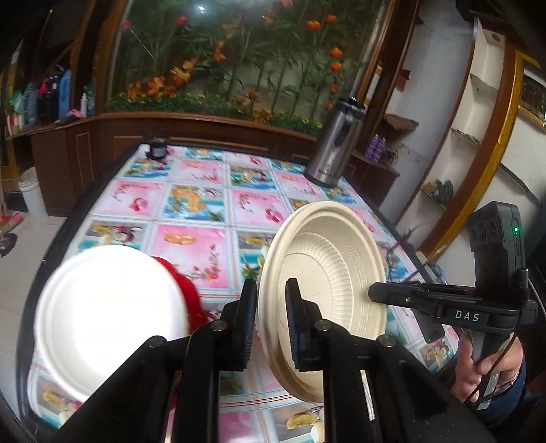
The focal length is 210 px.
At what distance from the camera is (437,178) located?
1134 mm

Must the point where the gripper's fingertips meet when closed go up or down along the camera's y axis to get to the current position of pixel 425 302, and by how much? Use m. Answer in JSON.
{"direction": "down", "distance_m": 0.023}

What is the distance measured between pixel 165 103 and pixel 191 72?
256 mm

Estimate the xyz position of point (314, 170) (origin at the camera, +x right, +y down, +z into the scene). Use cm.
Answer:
(13.8, -19.5, 66.1)

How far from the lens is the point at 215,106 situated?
116.2 cm

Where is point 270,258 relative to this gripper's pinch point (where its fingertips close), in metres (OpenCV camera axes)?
(-0.001, -0.019, -0.017)

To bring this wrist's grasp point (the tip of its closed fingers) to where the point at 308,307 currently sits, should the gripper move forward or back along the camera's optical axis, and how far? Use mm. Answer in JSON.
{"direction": "back", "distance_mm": 38}

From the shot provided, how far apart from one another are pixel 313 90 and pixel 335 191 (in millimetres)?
1026

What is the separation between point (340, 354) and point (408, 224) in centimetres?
167.4

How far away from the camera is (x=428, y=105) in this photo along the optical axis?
1188 mm

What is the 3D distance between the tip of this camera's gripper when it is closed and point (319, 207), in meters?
0.063

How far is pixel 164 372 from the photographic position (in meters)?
0.053

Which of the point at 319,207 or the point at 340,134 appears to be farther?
the point at 340,134

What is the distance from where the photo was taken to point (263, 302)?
10.0cm

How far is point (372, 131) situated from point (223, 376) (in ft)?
5.899

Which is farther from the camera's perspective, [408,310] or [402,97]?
[402,97]

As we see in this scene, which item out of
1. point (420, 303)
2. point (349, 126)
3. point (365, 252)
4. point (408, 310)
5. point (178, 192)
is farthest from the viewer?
point (349, 126)

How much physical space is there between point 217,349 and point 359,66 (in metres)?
1.791

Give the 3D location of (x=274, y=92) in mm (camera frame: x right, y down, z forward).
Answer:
(16, -927, 1202)

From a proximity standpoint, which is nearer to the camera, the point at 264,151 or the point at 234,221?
the point at 234,221

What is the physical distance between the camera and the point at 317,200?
585mm

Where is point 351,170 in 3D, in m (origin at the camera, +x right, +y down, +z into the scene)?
(0.638, -0.475, 1.552)

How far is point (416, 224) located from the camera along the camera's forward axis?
4.389ft

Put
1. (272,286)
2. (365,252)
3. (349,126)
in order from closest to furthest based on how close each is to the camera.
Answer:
1. (272,286)
2. (365,252)
3. (349,126)

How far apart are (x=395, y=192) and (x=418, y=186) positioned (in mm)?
462

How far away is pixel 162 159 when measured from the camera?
0.529 metres

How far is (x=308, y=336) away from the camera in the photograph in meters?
0.074
